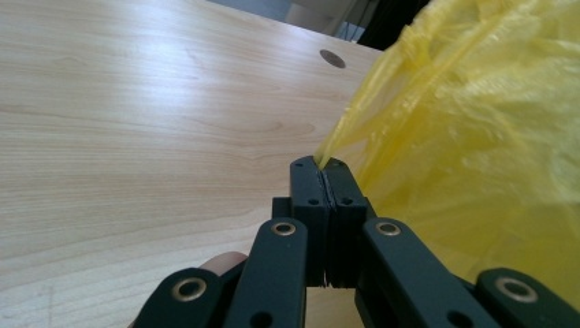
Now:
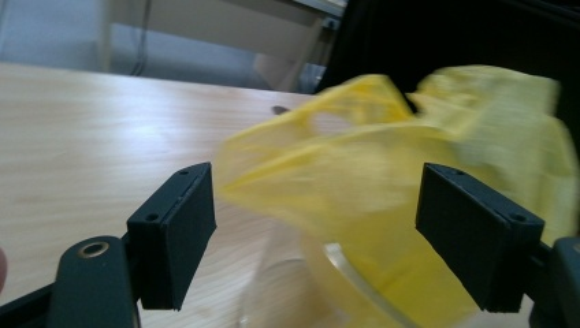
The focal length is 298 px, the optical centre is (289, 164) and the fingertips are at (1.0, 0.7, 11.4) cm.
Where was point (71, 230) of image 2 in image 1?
[63, 156]
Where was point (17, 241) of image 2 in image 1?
out of view
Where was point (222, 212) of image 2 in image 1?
[262, 162]
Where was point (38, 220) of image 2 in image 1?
[20, 137]
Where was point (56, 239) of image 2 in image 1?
[42, 166]
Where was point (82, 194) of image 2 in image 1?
[82, 113]
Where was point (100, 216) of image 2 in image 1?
[104, 144]
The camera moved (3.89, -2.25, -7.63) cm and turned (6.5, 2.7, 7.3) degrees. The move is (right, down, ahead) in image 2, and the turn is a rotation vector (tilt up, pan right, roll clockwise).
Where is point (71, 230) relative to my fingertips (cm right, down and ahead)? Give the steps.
Same point in image 1: (63, 156)
Lens distortion: small
Without the rotation = (63, 156) rotated by (-6.5, -2.7, -7.3) degrees = (41, 221)
Parallax in x = 41 − 71 = -30 px
Pixels from centre = 41 − 289 = -248 px
Depth = (focal length × move right − pixels from centre × move ahead) / parallax = (298 × 3.89 − (-248) × (-7.63)) / (-30) = (1159.22 − 1892.24) / (-30) = -733.02 / (-30) = 24.4 cm
Right of the camera ≈ -18.1 cm
Down from the camera ≈ 5.5 cm
From the fingertips = (right, down, depth) − fingertips = (-18.1, 5.5, 24.4) − (1.0, 0.7, 11.4) = (-19.1, 4.8, 13.0) cm
Between the fingers? no
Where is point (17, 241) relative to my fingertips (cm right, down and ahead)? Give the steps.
Same point in image 1: out of view, so can't triangulate
Depth by eye ≈ 23.0 cm
Right of the camera ≈ -21.3 cm
Down from the camera ≈ 6.0 cm
From the fingertips = (right, down, depth) − fingertips = (-21.3, 6.0, 23.0) − (1.0, 0.7, 11.4) = (-22.3, 5.3, 11.6) cm
Between the fingers? no
